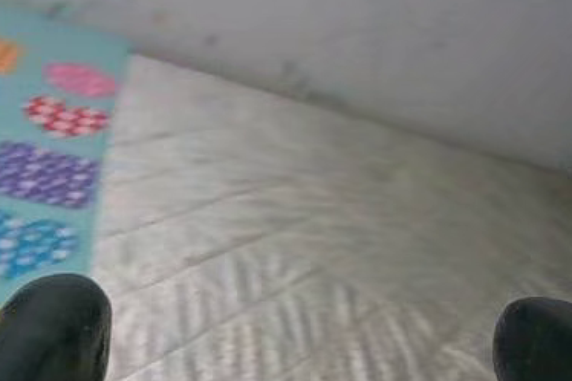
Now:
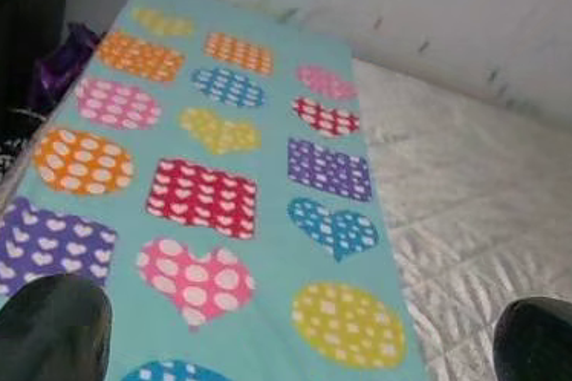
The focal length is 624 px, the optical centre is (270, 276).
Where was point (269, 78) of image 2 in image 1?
[5, 77]
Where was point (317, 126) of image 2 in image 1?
[48, 127]
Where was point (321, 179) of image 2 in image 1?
[26, 187]
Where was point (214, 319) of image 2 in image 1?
out of view
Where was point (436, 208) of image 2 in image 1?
[173, 211]
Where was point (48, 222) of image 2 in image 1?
out of view
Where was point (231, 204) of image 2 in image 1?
out of view
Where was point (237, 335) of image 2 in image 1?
out of view
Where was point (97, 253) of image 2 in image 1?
out of view
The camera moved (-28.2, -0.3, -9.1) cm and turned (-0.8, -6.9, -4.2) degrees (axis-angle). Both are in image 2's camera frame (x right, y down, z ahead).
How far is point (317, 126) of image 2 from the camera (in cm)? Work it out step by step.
Match in image 1: (48, 127)
Lens distortion: small
Without the rotation = (48, 127) rotated by (0.8, 6.9, 4.2) degrees = (140, 110)
Disparity in x = 140 - 317 = -177 px
Pixels from centre = 140 - 270 = -130 px
Depth = (focal length * move right - pixels from centre * move ahead) / disparity = (624 * (-28.2) - (-130) * (-9.1)) / (-177) = (-17596.8 - 1183) / (-177) = -18779.8 / (-177) = 106.1 cm
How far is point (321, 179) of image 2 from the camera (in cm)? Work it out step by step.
Match in image 1: (26, 187)
Lens distortion: small
Without the rotation = (26, 187) rotated by (0.8, 6.9, 4.2) degrees = (116, 167)
Disparity in x = 116 - 321 = -205 px
Pixels from centre = 116 - 270 = -154 px
Depth = (focal length * move right - pixels from centre * move ahead) / disparity = (624 * (-28.2) - (-154) * (-9.1)) / (-205) = (-17596.8 - 1401.4) / (-205) = -18998.2 / (-205) = 92.7 cm
